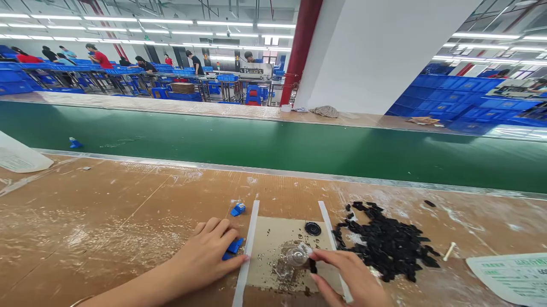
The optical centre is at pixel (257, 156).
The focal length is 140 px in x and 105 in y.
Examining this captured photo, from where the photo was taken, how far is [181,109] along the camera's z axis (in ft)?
3.518

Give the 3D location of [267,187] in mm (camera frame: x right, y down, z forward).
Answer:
(30, 127, 415)

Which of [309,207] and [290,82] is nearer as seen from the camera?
[309,207]

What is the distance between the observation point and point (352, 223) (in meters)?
0.328

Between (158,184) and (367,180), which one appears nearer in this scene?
(158,184)

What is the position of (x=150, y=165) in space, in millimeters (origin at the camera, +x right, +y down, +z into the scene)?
(-382, 45, 486)

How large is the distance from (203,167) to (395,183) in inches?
26.69

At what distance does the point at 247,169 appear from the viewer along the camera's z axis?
0.492 m

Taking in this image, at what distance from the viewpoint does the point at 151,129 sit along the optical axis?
78.1 centimetres

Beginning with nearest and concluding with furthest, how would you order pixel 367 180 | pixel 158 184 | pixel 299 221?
1. pixel 299 221
2. pixel 158 184
3. pixel 367 180

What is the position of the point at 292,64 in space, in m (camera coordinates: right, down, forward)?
(0.379, -1.338, 1.506)

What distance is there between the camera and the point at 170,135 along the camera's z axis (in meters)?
0.794

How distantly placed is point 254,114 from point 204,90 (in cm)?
345.1

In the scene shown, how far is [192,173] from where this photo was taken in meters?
0.458

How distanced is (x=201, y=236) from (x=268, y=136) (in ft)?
5.019

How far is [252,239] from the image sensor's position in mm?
292

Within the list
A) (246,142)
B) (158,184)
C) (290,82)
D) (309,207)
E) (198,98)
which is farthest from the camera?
(198,98)

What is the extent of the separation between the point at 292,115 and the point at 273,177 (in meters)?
0.823

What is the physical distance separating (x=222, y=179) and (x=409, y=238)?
0.499 meters

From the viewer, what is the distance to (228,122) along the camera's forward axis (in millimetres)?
1054

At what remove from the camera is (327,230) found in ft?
1.026

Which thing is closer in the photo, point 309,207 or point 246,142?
point 309,207

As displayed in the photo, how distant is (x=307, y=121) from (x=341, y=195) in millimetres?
787
